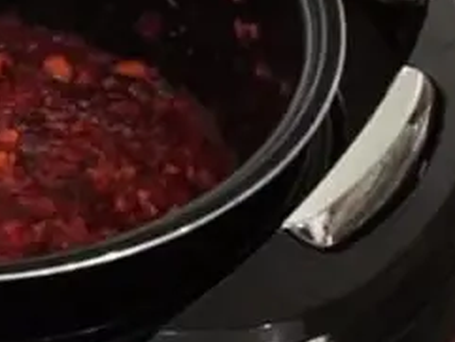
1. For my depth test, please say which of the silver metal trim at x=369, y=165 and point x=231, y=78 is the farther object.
Point x=231, y=78 is farther.
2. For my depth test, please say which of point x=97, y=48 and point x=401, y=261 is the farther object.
Point x=97, y=48 is farther.
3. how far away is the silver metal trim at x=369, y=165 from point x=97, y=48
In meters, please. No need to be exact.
Estimated: 0.18 m.
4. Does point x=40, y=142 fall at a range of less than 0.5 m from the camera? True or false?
False
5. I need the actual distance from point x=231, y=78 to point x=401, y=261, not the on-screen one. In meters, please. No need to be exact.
I get 0.14 m.
